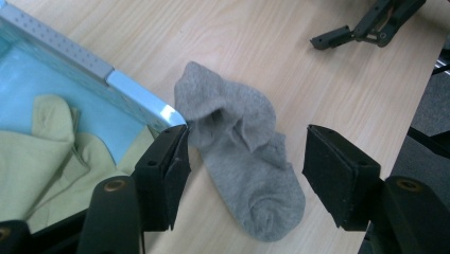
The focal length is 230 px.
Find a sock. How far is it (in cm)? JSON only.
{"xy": [241, 153], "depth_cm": 22.3}
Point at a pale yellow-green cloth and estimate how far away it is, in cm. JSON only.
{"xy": [48, 159], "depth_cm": 18.7}
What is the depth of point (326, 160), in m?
0.09
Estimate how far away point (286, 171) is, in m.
0.23
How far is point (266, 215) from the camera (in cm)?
21.6
